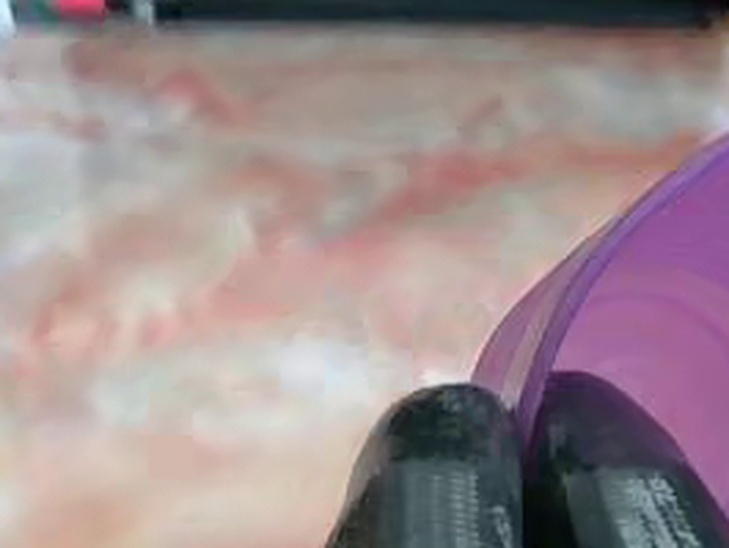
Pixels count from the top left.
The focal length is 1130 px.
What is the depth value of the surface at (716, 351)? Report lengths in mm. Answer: 164 millimetres
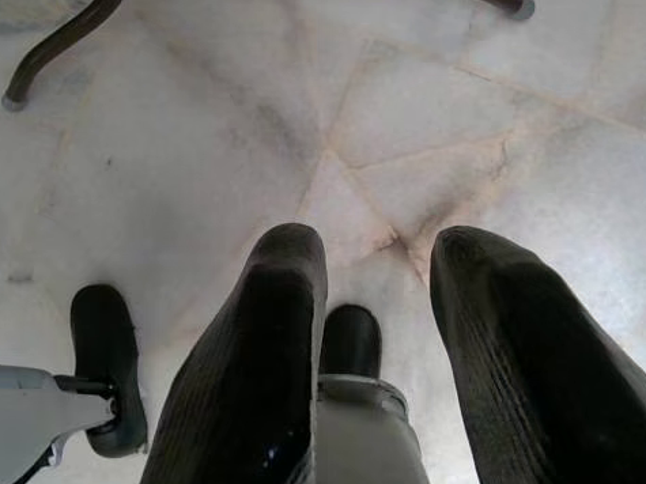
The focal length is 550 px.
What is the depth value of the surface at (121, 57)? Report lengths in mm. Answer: 661 millimetres
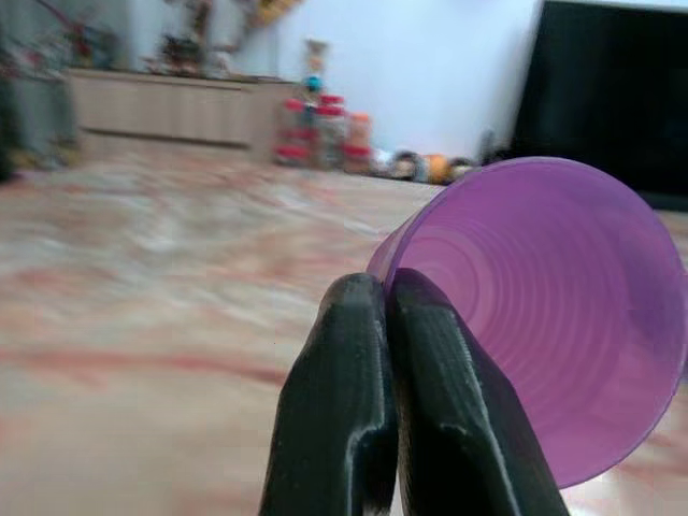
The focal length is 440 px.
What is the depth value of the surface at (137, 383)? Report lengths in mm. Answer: 313 millimetres
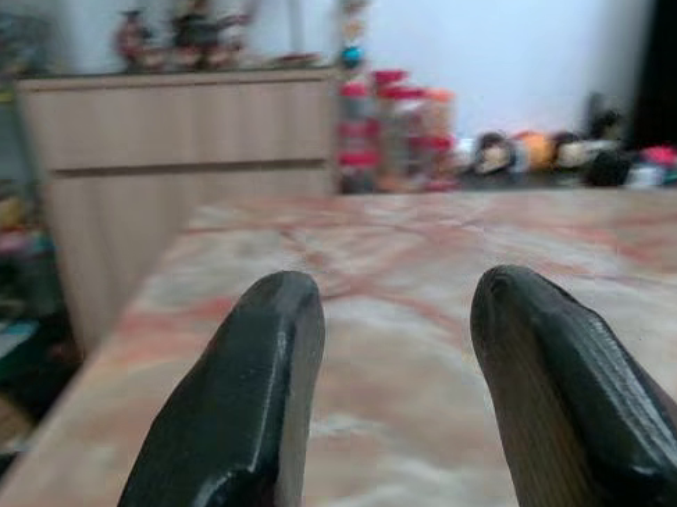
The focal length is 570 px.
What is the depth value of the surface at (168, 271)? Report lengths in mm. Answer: 581 millimetres
